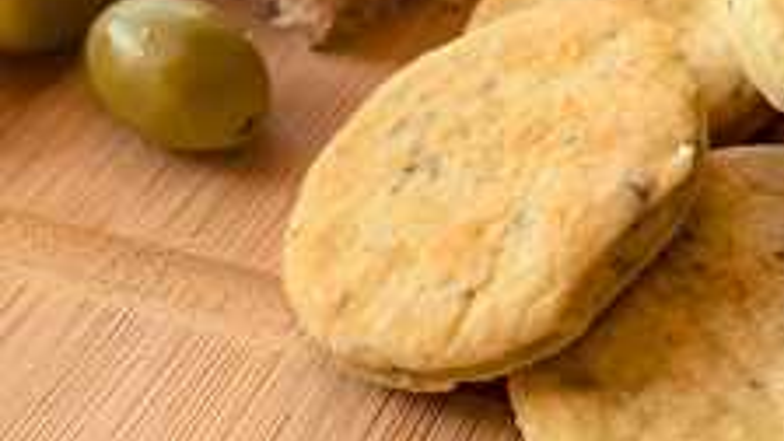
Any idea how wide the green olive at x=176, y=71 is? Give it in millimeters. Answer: Approximately 18 mm.
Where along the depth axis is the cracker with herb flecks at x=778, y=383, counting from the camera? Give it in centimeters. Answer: Approximately 26.0 cm.
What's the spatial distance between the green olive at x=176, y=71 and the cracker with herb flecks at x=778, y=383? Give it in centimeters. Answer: Approximately 8.6 cm.
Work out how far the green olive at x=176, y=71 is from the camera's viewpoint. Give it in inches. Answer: Approximately 11.7 in.
